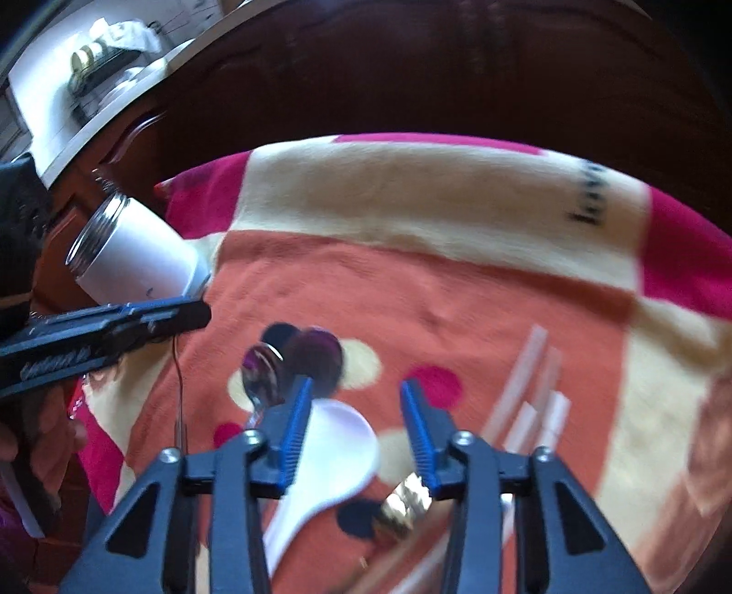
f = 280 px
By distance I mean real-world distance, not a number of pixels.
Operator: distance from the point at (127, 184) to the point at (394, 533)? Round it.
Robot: 89 centimeters.
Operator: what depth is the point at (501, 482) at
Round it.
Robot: 6 centimeters.
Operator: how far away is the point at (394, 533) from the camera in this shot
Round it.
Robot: 11 centimeters.
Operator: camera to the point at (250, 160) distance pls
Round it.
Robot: 23 centimeters.
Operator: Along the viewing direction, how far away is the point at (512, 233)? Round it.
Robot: 14 centimeters.
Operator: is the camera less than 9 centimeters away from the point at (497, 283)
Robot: Nope.
